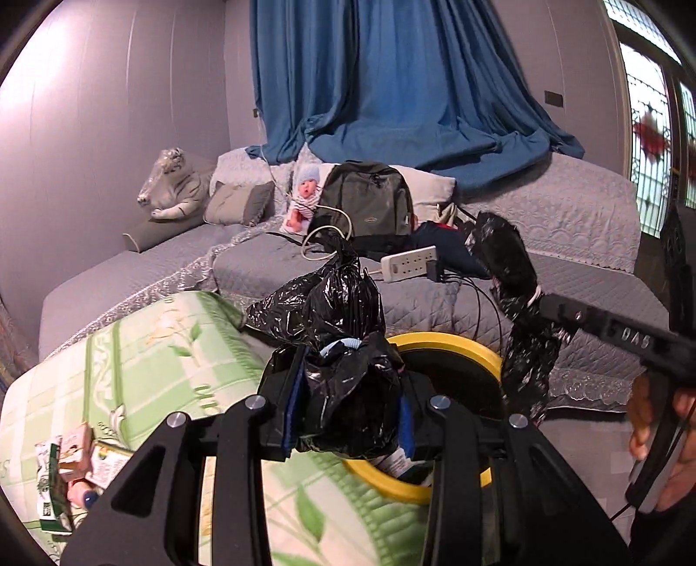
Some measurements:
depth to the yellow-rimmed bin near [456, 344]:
39.9 centimeters
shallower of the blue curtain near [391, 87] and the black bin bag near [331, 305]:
the black bin bag
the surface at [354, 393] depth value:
9.4 centimeters
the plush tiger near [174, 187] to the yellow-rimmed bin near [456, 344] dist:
190.0 centimeters
